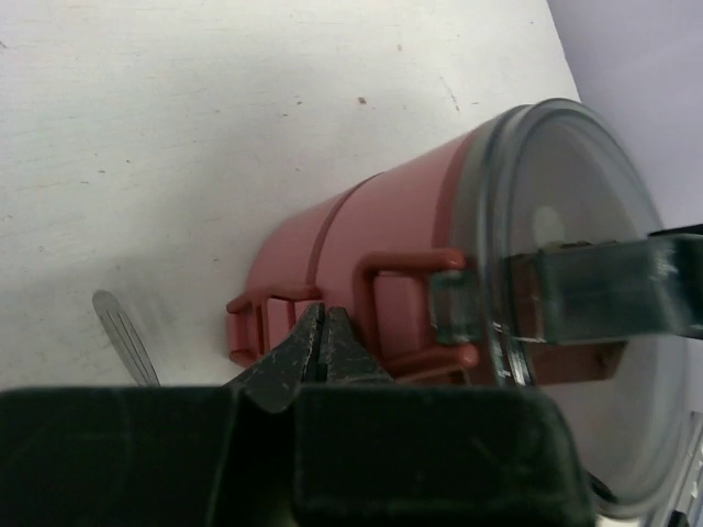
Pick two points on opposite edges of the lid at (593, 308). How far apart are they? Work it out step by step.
Physical size ≈ 4.6 cm
Endpoints: (484, 310), (674, 307)
Size in pixels = √((674 - 484)² + (310 - 307)²) = 190 px
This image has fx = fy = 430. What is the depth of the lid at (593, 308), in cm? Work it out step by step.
Depth = focal length × physical size / size in pixels = 430 × 4.6 / 190 = 10.4 cm
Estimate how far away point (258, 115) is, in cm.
25.1
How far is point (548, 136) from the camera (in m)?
0.148
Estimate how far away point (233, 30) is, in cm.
25.0
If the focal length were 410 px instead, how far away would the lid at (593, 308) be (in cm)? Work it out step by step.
Depth = focal length × physical size / size in pixels = 410 × 4.6 / 190 = 9.9 cm
